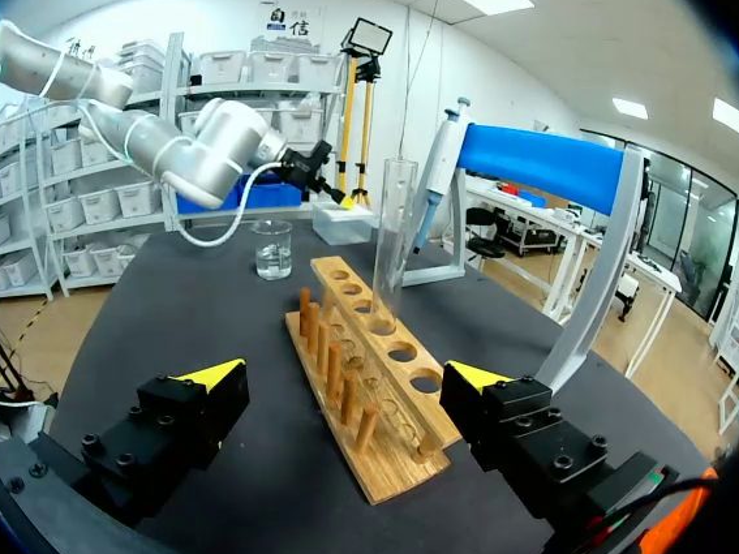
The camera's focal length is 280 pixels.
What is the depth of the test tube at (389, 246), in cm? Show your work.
True size ≈ 2.3 cm
Endpoints: (376, 245), (410, 249)
Size in pixels = √((410 − 376)² + (249 − 245)²) = 34 px
Distance = focal length × true size / size in pixels = 280 × 2.3 / 34 = 18.9 cm
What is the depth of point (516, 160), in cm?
25.0
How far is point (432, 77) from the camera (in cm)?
228.0
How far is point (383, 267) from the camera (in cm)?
18.9
